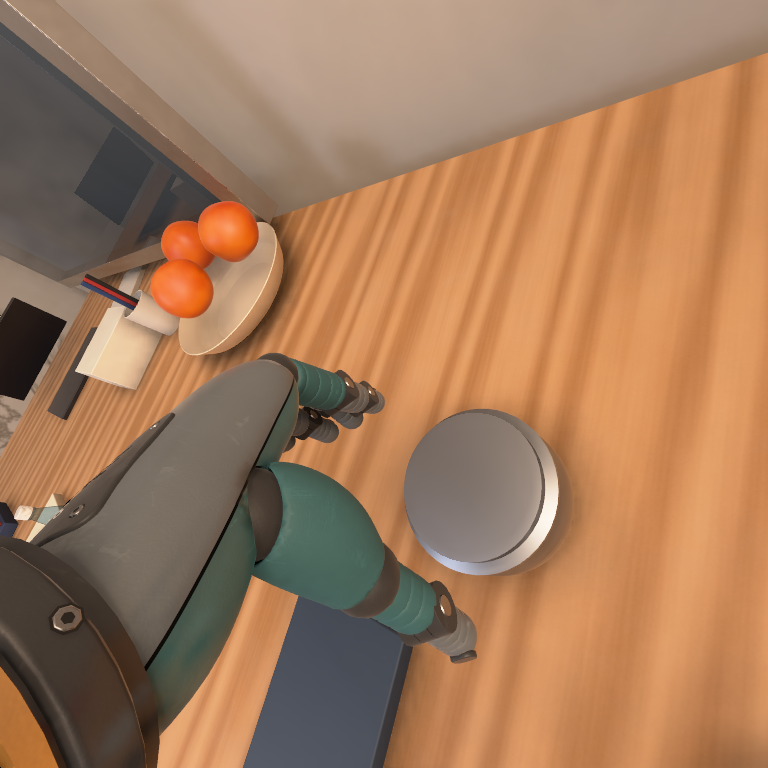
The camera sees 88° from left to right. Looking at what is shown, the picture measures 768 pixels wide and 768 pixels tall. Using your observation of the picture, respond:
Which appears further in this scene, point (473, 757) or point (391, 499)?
point (391, 499)

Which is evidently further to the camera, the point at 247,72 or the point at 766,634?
the point at 247,72

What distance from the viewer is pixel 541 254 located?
0.390 metres

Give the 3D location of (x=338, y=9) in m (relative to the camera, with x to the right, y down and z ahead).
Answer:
(-0.057, -0.471, 0.499)

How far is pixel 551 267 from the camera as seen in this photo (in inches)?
14.87

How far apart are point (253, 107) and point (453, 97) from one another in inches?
13.83

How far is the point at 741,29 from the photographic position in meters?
0.405

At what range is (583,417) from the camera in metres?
0.310

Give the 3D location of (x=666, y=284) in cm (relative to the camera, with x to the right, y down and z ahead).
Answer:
(22.2, -7.8, 31.2)

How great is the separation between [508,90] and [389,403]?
454 millimetres

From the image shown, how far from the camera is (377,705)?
0.960ft

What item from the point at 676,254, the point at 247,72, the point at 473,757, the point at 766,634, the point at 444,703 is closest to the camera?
the point at 766,634

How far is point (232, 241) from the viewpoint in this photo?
22.35 inches

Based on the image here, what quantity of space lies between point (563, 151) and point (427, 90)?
0.255 m

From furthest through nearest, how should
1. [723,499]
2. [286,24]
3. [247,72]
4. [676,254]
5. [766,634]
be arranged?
[247,72] > [286,24] > [676,254] > [723,499] > [766,634]

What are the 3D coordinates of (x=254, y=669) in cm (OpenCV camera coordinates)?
(-13.1, 29.0, 40.3)

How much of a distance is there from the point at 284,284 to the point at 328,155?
27.4 cm

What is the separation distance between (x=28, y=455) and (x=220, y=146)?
1052mm

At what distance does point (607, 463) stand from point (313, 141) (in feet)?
2.339

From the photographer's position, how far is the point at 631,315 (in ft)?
1.044

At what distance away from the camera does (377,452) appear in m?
0.416

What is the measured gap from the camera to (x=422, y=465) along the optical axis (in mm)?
295

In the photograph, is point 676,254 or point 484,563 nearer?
point 484,563
